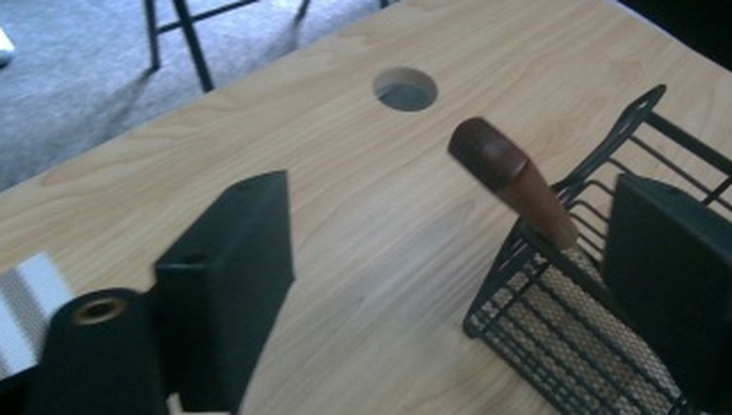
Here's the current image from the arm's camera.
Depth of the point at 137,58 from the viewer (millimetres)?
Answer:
1242 mm.
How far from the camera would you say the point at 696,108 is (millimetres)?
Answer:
The point at 696,108 sits about 380 mm away.
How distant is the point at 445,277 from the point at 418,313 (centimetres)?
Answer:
Somewhere around 2.8 cm.
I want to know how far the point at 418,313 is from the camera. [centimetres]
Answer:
27.4 cm, roughly.
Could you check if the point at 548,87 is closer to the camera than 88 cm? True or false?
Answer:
true
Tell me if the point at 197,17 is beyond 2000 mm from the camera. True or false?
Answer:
false
